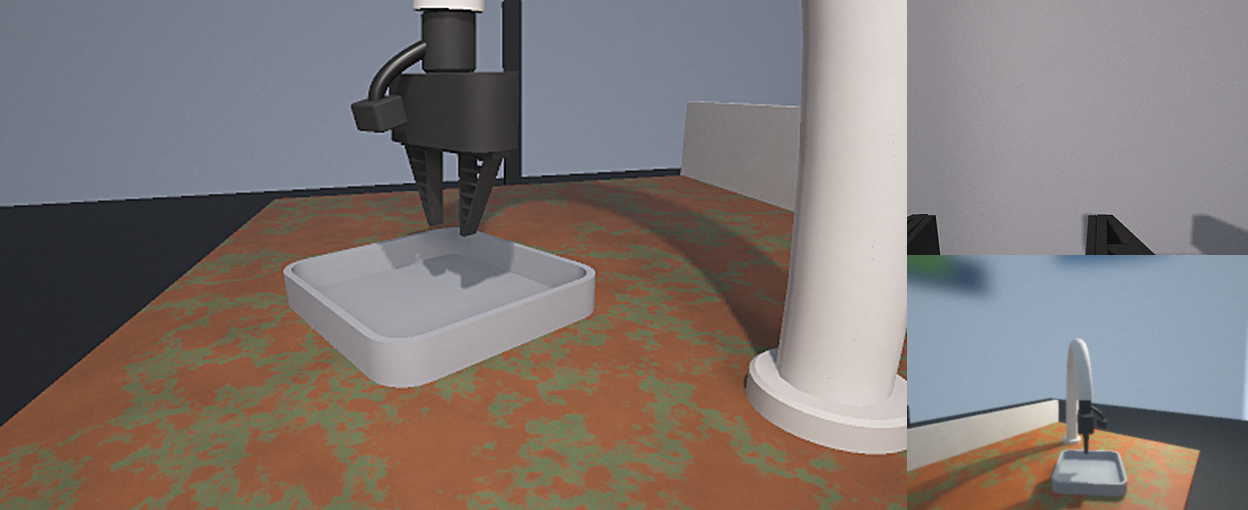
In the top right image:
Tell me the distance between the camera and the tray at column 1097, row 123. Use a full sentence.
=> Relative to the camera, the tray at column 1097, row 123 sits at a depth of 17.0 centimetres.
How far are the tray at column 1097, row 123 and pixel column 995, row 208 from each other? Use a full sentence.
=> Between the tray at column 1097, row 123 and pixel column 995, row 208, the distance is 6.3 centimetres.
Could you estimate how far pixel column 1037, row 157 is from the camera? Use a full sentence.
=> From the lens, pixel column 1037, row 157 is about 17.4 centimetres away.
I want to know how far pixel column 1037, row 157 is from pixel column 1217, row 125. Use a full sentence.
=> The distance from pixel column 1037, row 157 to pixel column 1217, row 125 is 8.3 centimetres.
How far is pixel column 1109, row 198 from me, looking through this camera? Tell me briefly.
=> Pixel column 1109, row 198 is at a depth of 17.8 centimetres.
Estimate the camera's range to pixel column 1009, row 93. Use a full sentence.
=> Looking through the camera, pixel column 1009, row 93 is about 16.8 centimetres away.
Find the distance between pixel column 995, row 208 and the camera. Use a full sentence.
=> Pixel column 995, row 208 has a depth from the camera of 18.1 centimetres.
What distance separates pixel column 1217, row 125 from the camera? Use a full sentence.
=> Measured from the camera, pixel column 1217, row 125 is 16.8 centimetres away.
